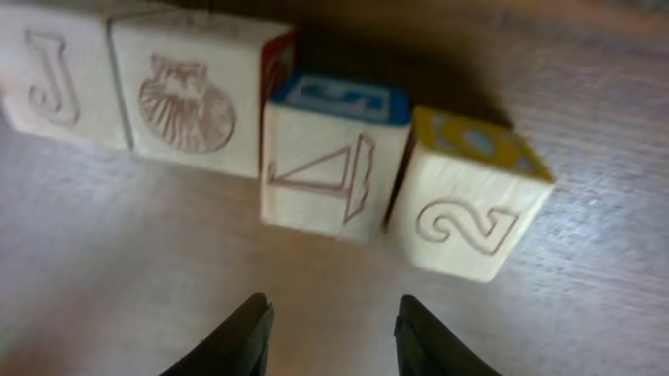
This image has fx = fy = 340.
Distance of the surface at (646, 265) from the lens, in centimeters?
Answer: About 11.0 cm
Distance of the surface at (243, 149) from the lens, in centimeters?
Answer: About 7.4 cm
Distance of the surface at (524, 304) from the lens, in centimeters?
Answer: About 12.6 cm
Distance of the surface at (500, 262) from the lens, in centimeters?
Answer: About 7.9 cm
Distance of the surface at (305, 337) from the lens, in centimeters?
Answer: About 15.5 cm
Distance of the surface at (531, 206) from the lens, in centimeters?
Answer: About 7.0 cm
